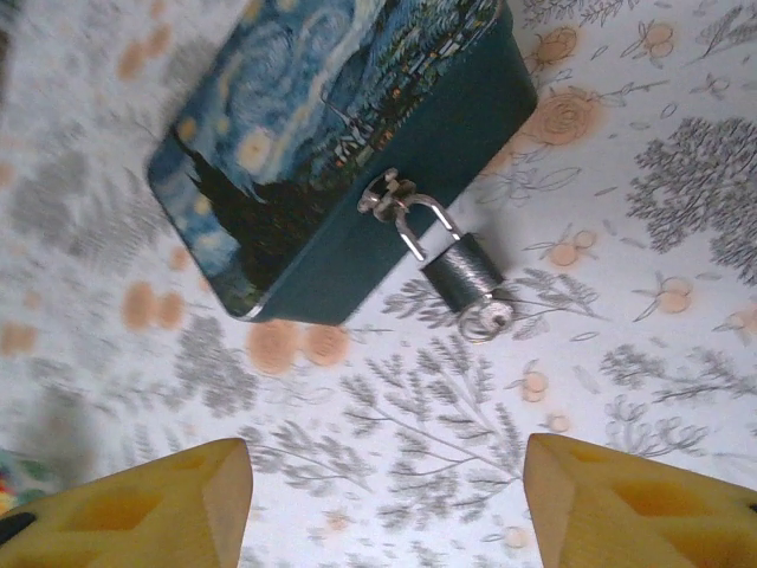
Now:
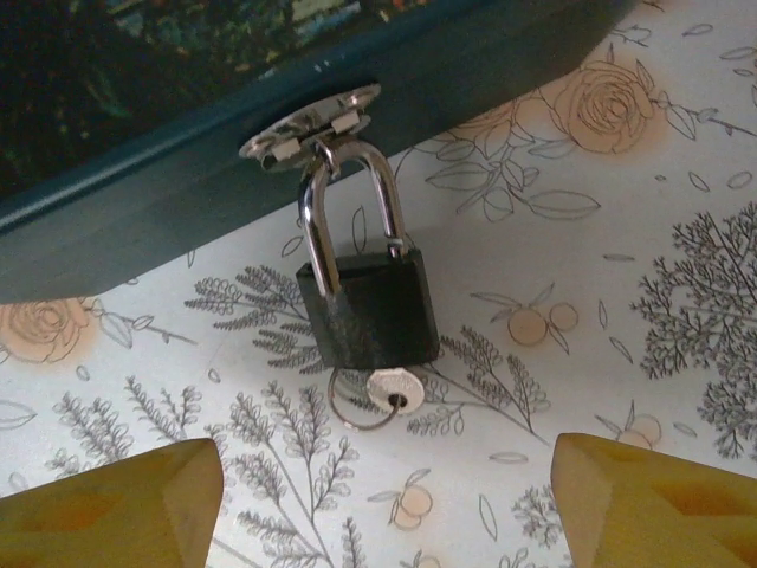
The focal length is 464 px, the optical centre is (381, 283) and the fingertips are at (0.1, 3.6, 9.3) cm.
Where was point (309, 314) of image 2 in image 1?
[439, 293]
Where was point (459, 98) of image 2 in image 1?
[468, 155]
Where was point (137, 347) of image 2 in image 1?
[367, 342]
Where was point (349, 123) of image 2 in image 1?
[395, 186]
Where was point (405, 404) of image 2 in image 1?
[504, 321]
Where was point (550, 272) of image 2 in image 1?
[565, 218]
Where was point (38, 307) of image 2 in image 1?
[321, 336]
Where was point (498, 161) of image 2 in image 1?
[511, 175]
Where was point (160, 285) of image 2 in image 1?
[369, 308]
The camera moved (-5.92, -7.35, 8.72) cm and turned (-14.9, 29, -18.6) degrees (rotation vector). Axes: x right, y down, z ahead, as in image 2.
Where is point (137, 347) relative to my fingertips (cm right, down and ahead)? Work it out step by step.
Same point in image 1: (367, 342)
Lens distortion: small
With the camera's turn undone = (367, 342) rotated by (14.9, -29, 18.6) degrees = (107, 167)
Shift in y = 167 − 347 = -180 px
Pixels from centre = 167 − 283 = -116 px
Depth = (focal length × move down − pixels from centre × move ahead) / shift = (464 × (-7.35) − (-116) × 8.72) / (-180) = (-3410.4 − (-1011.52)) / (-180) = -2398.88 / (-180) = 13.3 cm
Right of the camera = (x − centre x) × depth / focal length = (137 − 381) × 13.3 / 464 = -7.0 cm
Down from the camera = (y − centre y) × depth / focal length = (347 − 283) × 13.3 / 464 = 1.8 cm
Offset = (right, down, depth) − fingertips = (-7.0, 1.8, 13.3) − (0.1, 3.6, 9.3) = (-7.1, -1.8, 4.0) cm
If I closed now, would that point be between the fingertips? no
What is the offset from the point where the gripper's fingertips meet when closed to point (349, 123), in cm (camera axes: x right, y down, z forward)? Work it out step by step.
Same point in image 1: (395, 186)
Lens distortion: small
With the camera's turn undone = (395, 186) rotated by (14.9, -29, 18.6) degrees = (196, -1)
Shift in x = 196 − 349 = -153 px
Pixels from centre = 196 − 381 = -185 px
Depth = (focal length × move right − pixels from centre × move ahead) / shift = (464 × (-5.92) − (-185) × 8.72) / (-153) = (-2746.88 − (-1613.2)) / (-153) = -1133.68 / (-153) = 7.4 cm
Right of the camera = (x − centre x) × depth / focal length = (349 − 381) × 7.4 / 464 = -0.5 cm
Down from the camera = (y − centre y) × depth / focal length = (123 − 283) × 7.4 / 464 = -2.6 cm
Offset = (right, down, depth) − fingertips = (-0.5, -2.6, 7.4) − (0.1, 3.6, 9.3) = (-0.6, -6.2, -1.9) cm
If I closed now, would that point be between the fingertips? no
